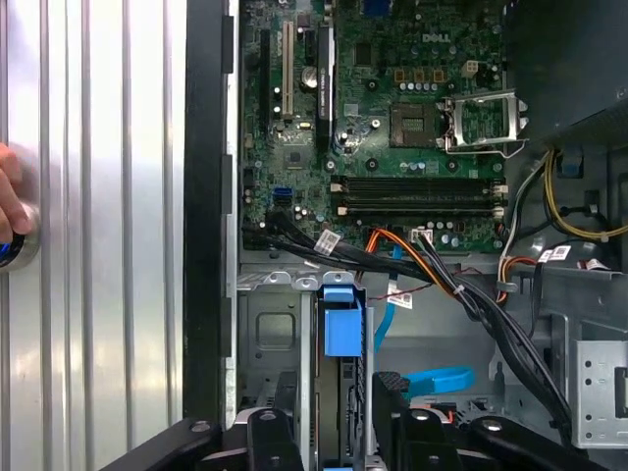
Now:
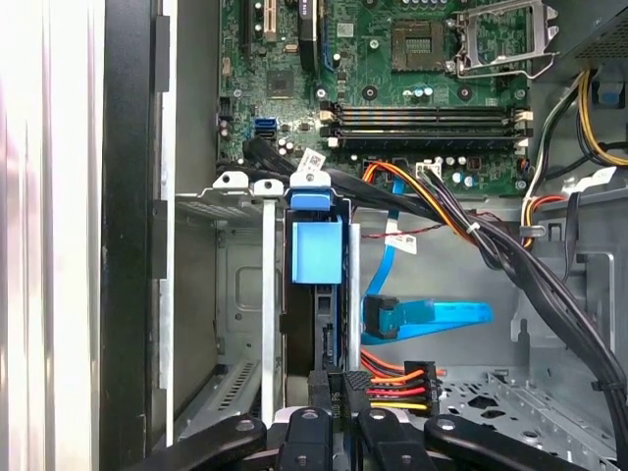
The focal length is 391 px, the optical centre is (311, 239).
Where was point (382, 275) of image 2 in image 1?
[384, 327]
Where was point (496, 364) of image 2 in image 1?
[477, 393]
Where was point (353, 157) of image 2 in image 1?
[359, 222]
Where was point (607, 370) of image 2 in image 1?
[560, 412]
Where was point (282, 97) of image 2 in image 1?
[296, 167]
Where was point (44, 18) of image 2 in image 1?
[84, 91]
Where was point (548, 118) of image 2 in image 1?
[520, 189]
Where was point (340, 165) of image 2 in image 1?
[346, 227]
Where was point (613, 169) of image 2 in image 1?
[568, 247]
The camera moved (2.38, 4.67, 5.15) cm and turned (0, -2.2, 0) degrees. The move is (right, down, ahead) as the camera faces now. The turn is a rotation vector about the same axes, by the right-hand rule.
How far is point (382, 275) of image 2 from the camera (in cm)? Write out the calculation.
In image 1: (384, 327)
Lens distortion: small
With the camera's turn undone = (384, 327) rotated by (0, 2.2, 0) degrees = (400, 328)
Parallax in y = 328 - 275 = 53 px
Pixels from centre = 328 - 239 = 89 px
Depth = (focal length × move down - pixels from centre × move ahead) / parallax = (391 × 4.67 - 89 × 5.15) / 53 = (1825.97 - 458.35) / 53 = 1367.62 / 53 = 25.8 cm
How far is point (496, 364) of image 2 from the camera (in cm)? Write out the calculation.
In image 1: (477, 393)
Lens distortion: small
With the camera's turn undone = (477, 393) rotated by (0, 2.2, 0) degrees = (495, 396)
Parallax in y = 396 - 364 = 32 px
Pixels from centre = 396 - 239 = 157 px
Depth = (focal length × move down - pixels from centre × move ahead) / parallax = (391 × 4.67 - 157 × 5.15) / 32 = (1825.97 - 808.55) / 32 = 1017.42 / 32 = 31.8 cm
